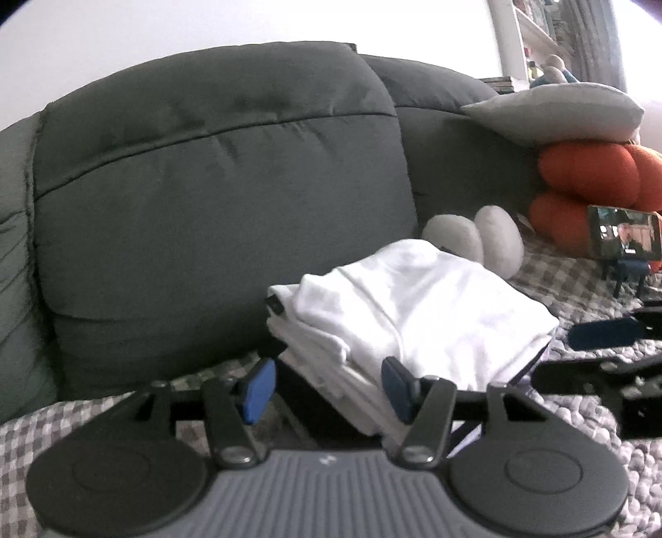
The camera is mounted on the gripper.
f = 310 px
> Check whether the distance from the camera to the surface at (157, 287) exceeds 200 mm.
Yes
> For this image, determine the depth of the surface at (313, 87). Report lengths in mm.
386
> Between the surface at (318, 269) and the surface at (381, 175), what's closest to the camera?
surface at (318, 269)
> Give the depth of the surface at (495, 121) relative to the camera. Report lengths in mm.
472
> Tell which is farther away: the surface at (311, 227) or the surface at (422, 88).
surface at (422, 88)
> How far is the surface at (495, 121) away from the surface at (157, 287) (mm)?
633
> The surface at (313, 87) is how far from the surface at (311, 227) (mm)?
230
